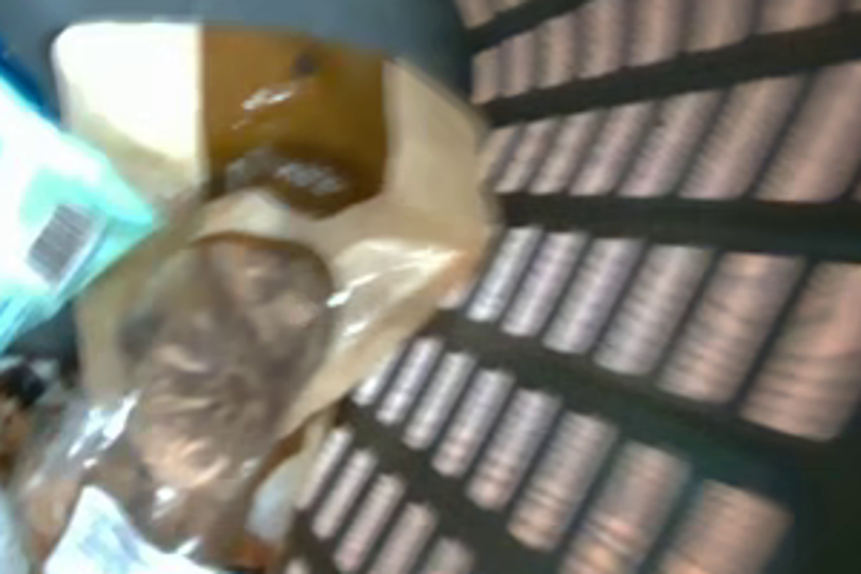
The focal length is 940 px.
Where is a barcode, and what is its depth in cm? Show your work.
Location: (64, 239)
Edges: (40, 278), (84, 211)
Span in pixels = √((84 − 40)² + (278 − 211)²) = 80 px
Physical span ≈ 2.5 cm
Distance from the camera = focal length × physical span ÷ span in pixels = 940 × 2.5 ÷ 80 = 29.4 cm
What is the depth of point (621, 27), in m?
0.22
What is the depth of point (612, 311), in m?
0.17
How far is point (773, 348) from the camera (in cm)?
13.1
